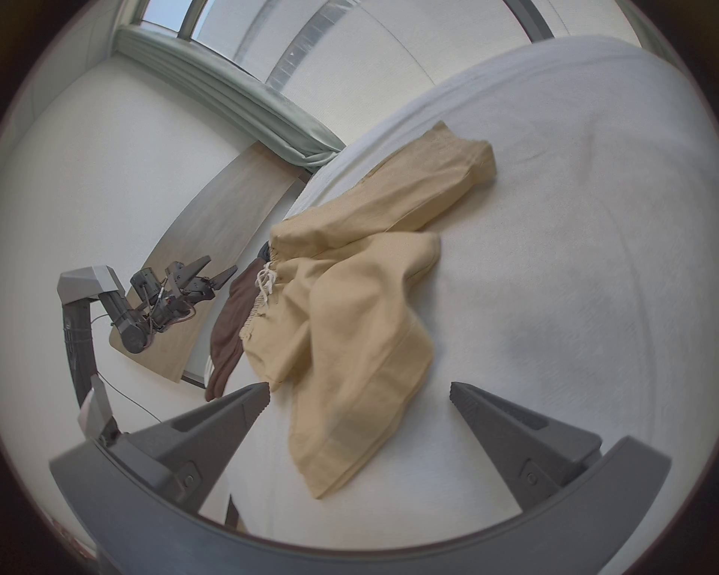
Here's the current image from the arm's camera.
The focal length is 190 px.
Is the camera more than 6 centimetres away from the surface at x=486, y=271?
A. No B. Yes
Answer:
B
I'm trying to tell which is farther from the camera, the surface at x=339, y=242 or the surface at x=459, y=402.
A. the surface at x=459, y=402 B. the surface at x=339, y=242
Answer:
B
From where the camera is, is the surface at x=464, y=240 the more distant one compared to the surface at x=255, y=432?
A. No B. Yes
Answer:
A
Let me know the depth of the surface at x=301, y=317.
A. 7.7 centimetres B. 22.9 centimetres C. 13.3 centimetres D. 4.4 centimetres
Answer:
B
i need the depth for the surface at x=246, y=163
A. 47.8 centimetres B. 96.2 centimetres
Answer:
B
